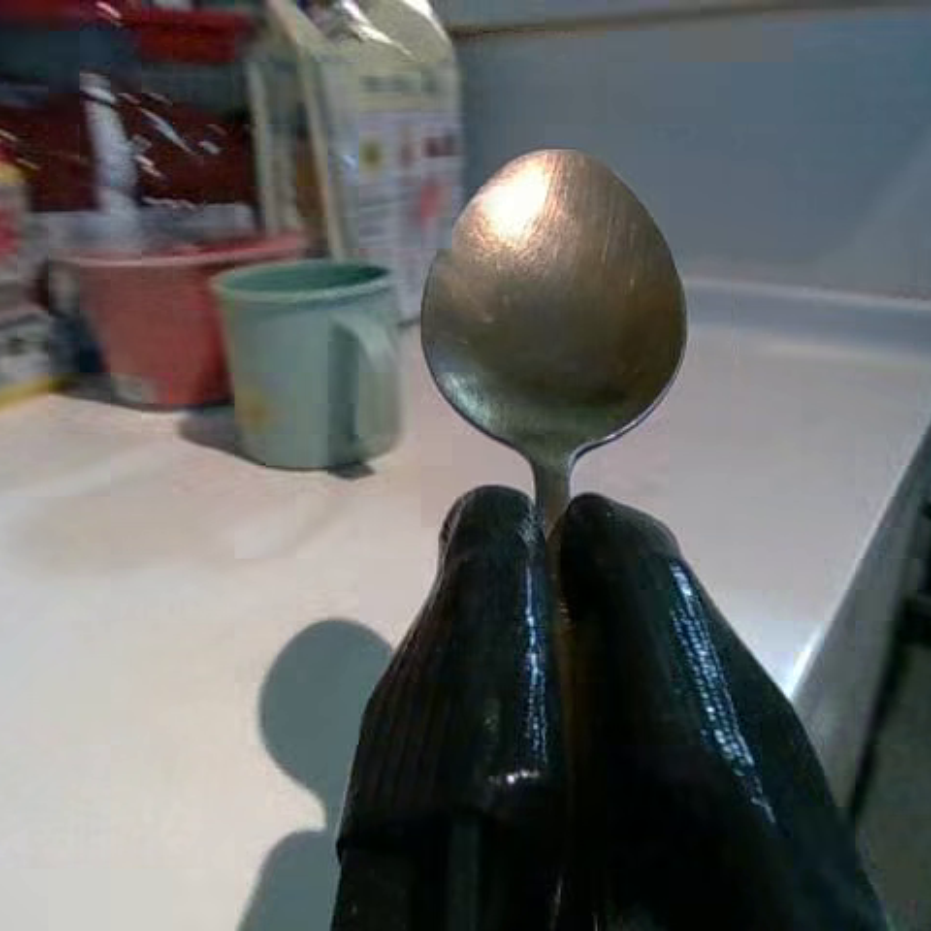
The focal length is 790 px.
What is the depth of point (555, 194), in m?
0.13
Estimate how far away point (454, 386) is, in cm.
12.5
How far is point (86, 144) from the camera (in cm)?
46.5
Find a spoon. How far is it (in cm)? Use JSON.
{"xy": [551, 313], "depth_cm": 12.5}
